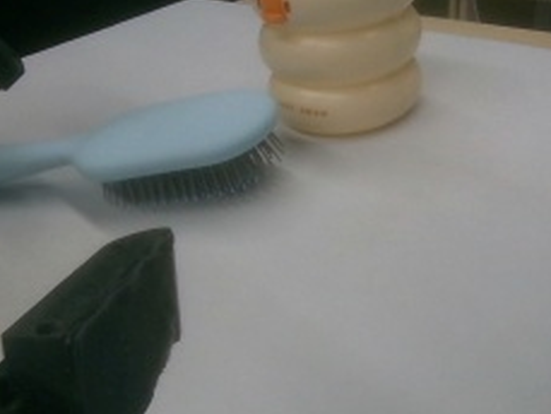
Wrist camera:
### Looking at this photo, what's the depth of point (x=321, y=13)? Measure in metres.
Around 0.285 metres.

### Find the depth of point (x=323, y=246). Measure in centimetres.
About 25.1 centimetres from the camera.

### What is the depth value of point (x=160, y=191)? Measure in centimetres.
I'd estimate 31.2 centimetres.

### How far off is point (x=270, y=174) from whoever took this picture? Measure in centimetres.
About 31.1 centimetres.

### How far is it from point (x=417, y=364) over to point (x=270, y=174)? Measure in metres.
The distance is about 0.155 metres.

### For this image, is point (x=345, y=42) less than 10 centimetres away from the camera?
no

